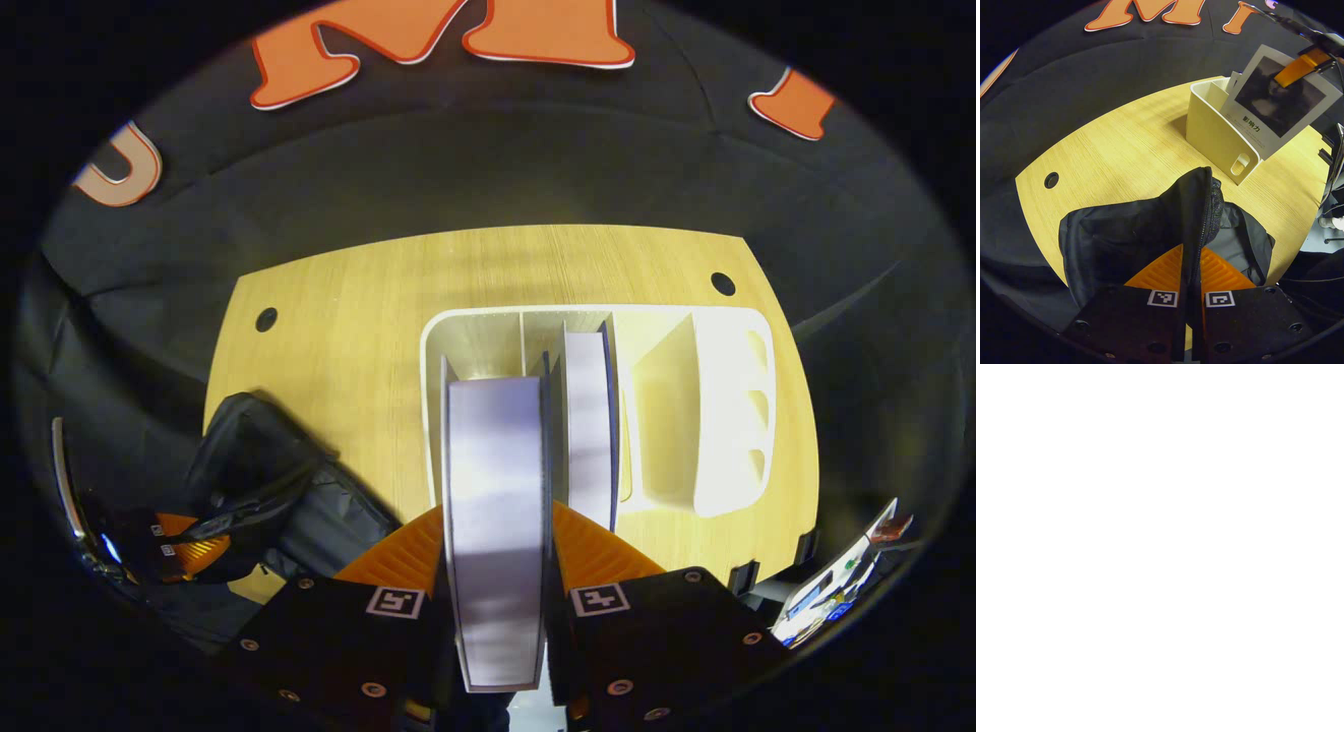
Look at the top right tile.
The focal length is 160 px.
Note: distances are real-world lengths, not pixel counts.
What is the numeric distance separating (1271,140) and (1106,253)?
40.1 cm

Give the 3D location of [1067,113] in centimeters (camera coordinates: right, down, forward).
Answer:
(-30.8, -24.1, 40.2)

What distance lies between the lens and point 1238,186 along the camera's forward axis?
1.264 feet

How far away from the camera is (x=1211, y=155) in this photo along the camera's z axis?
398 mm

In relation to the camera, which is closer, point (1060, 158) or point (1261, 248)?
point (1261, 248)

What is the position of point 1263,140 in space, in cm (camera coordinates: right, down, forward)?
(19.9, -9.6, 26.8)

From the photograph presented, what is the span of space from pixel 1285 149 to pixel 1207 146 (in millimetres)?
348

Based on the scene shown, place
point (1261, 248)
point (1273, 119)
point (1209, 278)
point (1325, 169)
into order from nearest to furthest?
point (1209, 278), point (1273, 119), point (1261, 248), point (1325, 169)

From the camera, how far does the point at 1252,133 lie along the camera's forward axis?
280 mm

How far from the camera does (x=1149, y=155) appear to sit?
0.438 meters

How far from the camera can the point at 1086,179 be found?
412mm

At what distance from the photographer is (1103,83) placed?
0.394 m

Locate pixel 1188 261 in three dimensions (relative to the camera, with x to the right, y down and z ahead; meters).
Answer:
(0.017, 0.064, 0.102)

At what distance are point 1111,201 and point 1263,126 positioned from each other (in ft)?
1.245

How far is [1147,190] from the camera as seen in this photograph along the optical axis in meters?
0.386

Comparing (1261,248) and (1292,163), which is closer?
(1261,248)

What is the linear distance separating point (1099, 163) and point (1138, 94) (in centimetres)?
34.4

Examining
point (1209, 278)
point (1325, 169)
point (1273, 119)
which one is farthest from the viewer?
point (1325, 169)

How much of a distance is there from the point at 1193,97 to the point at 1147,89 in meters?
0.336

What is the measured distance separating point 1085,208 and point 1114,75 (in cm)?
44.0

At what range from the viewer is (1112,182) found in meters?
0.402

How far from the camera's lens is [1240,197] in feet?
1.212
